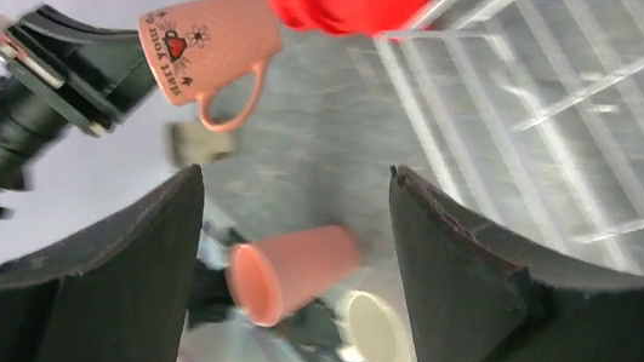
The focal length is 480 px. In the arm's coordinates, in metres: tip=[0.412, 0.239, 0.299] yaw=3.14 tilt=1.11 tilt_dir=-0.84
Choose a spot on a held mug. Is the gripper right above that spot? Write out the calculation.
Held mug: at (209, 59)
Where the gripper would land: (635, 110)
Gap right in the picture ≈ -0.170 m
Gap up in the picture ≈ 0.034 m
Picture right, in the arm's axes = (cos(yaw), sin(yaw)) = (cos(3.14), sin(3.14)) = (-1.000, 0.002)
Picture up, in the arm's axes = (-sin(yaw), cos(yaw)) = (-0.002, -1.000)
Move = gap right · picture right + gap up · picture up = -0.170 · (-1.000, 0.002) + 0.034 · (-0.002, -1.000) = (0.170, -0.034) m
New position = tip + move = (0.412, 0.239) + (0.170, -0.034) = (0.582, 0.205) m
Length of the move = √(0.170² + (-0.034)²) = 0.173 m
Lined up (within 0.02 m)? 0.173 ≥ 0.02, so no
